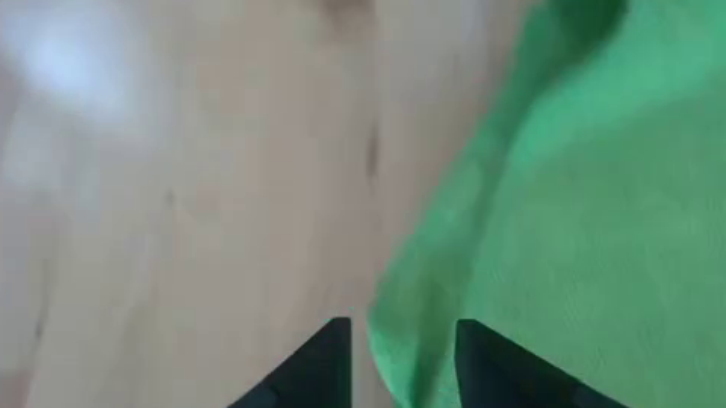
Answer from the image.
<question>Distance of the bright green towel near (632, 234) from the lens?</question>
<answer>164 mm</answer>
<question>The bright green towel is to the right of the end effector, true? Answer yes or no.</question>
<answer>yes</answer>
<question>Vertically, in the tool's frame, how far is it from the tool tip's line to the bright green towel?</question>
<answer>8 mm up</answer>
